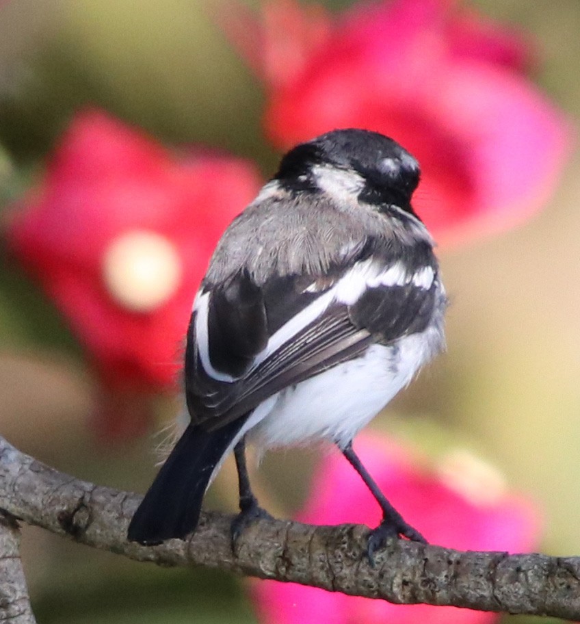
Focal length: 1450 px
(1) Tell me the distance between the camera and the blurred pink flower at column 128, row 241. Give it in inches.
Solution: 16.0
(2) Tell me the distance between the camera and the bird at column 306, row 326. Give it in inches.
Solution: 12.2
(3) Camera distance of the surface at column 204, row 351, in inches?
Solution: 12.0
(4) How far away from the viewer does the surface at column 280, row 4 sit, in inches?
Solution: 16.1
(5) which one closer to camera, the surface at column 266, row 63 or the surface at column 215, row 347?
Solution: surface at column 215, row 347
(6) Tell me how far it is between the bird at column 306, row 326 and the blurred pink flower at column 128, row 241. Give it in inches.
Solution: 4.4
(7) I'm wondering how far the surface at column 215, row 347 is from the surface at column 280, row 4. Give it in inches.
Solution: 5.6
